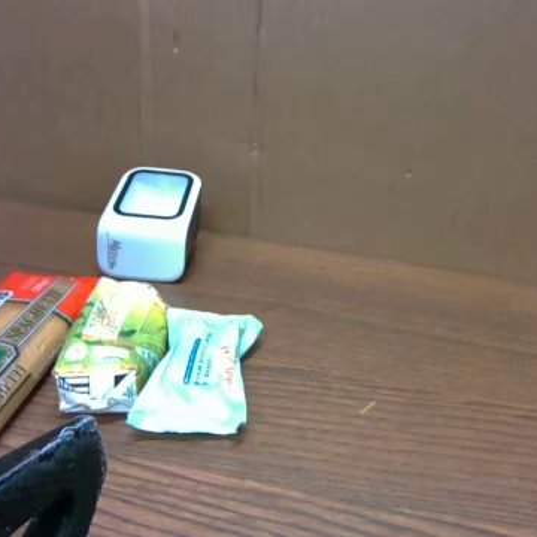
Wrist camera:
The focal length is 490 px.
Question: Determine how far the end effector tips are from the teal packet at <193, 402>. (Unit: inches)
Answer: 10.2 in away.

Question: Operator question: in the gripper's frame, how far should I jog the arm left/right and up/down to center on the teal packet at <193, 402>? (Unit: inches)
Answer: The gripper should go 3.9 in to the left and 5.8 in down.

